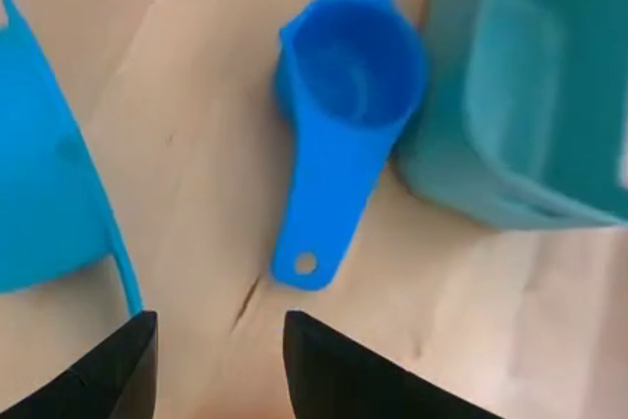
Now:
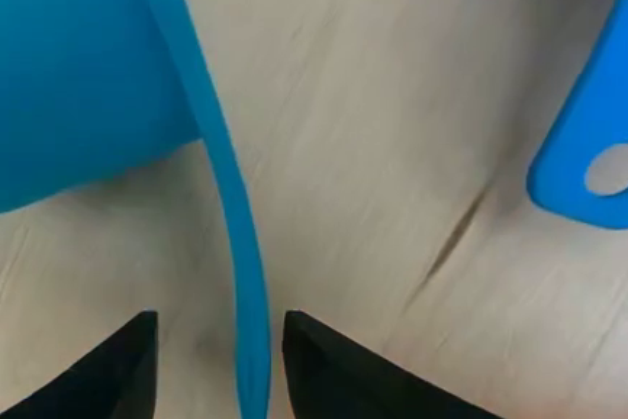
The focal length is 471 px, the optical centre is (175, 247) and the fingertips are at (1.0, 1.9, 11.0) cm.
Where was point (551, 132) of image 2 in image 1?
[277, 241]
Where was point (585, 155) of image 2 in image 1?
[292, 255]
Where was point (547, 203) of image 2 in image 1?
[280, 278]
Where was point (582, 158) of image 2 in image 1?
[291, 257]
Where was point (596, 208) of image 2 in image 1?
[301, 280]
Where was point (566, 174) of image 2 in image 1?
[286, 264]
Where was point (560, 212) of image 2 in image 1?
[286, 282]
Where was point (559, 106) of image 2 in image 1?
[278, 227]
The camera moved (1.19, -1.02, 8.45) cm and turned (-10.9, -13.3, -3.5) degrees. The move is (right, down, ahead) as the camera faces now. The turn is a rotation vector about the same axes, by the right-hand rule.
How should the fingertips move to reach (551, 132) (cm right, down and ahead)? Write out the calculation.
In image 1: (277, 241)
Lens distortion: small
Corrected for the turn = (277, 241) rotated by (10.9, 13.3, 3.5) degrees = (407, 156)
Disparity in x = 407 - 551 = -144 px
Pixels from centre = 407 - 175 = 232 px
Depth = (focal length · move right - pixels from centre · move ahead) / disparity = (471 · 1.19 - 232 · 8.45) / (-144) = (560.49 - 1960.4) / (-144) = -1399.91 / (-144) = 9.7 cm
Right of the camera = (x - centre x) · depth / focal length = (551 - 175) · 9.7 / 471 = 7.7 cm
Down from the camera = (y - centre y) · depth / focal length = (132 - 247) · 9.7 / 471 = -2.4 cm
Offset = (right, down, depth) - fingertips = (7.7, -2.4, 9.7) - (1.0, 1.9, 11.0) = (6.7, -4.3, -1.3) cm
Between the fingers? no
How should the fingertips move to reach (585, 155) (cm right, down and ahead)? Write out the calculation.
In image 1: (292, 255)
Lens distortion: small
Corrected for the turn = (292, 255) rotated by (10.9, 13.3, 3.5) degrees = (423, 172)
Disparity in x = 423 - 585 = -162 px
Pixels from centre = 423 - 175 = 248 px
Depth = (focal length · move right - pixels from centre · move ahead) / disparity = (471 · 1.19 - 248 · 8.45) / (-162) = (560.49 - 2095.6) / (-162) = -1535.11 / (-162) = 9.5 cm
Right of the camera = (x - centre x) · depth / focal length = (585 - 175) · 9.5 / 471 = 8.3 cm
Down from the camera = (y - centre y) · depth / focal length = (155 - 247) · 9.5 / 471 = -1.9 cm
Offset = (right, down, depth) - fingertips = (8.3, -1.9, 9.5) - (1.0, 1.9, 11.0) = (7.3, -3.8, -1.5) cm
Between the fingers? no
